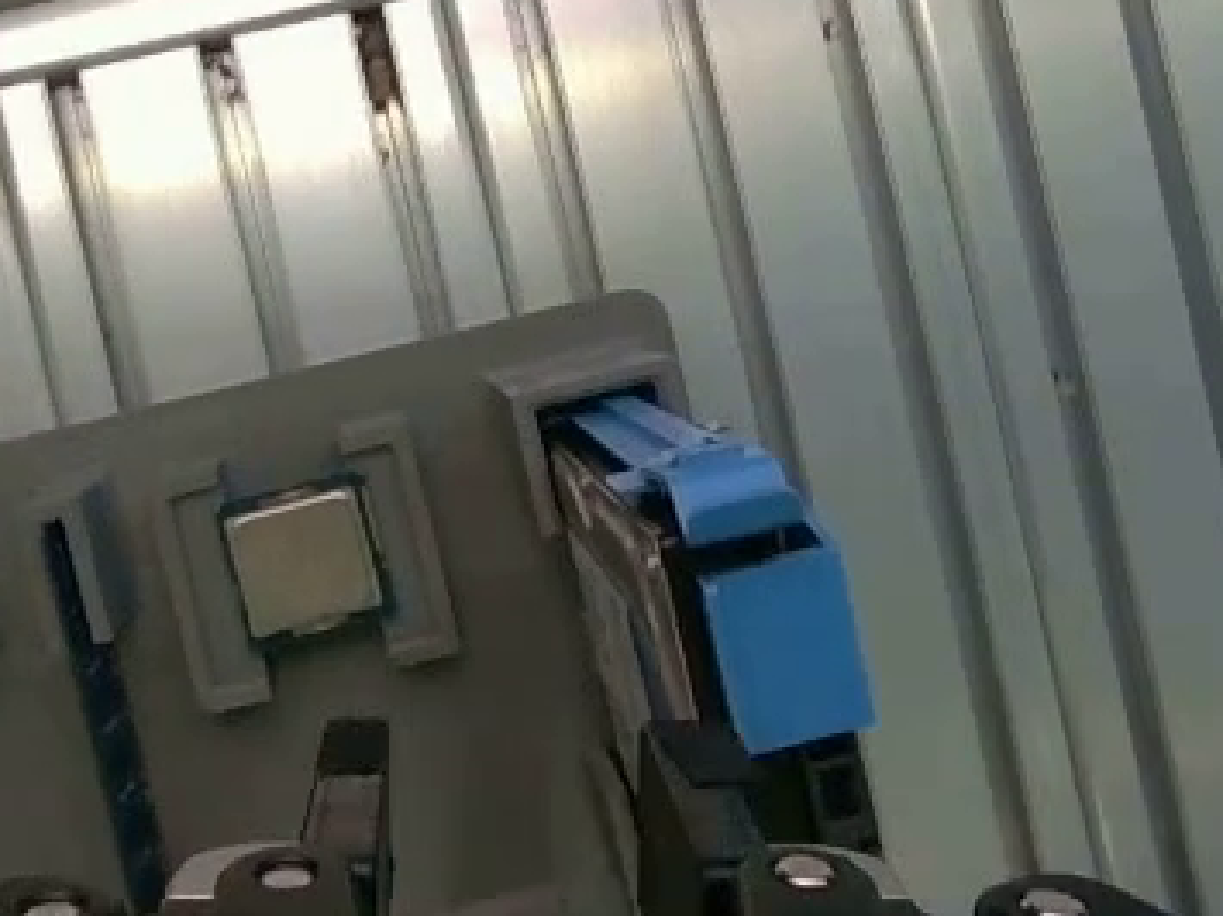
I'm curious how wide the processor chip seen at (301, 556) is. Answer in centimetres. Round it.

3 centimetres

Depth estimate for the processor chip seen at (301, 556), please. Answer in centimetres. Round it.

About 33 centimetres.

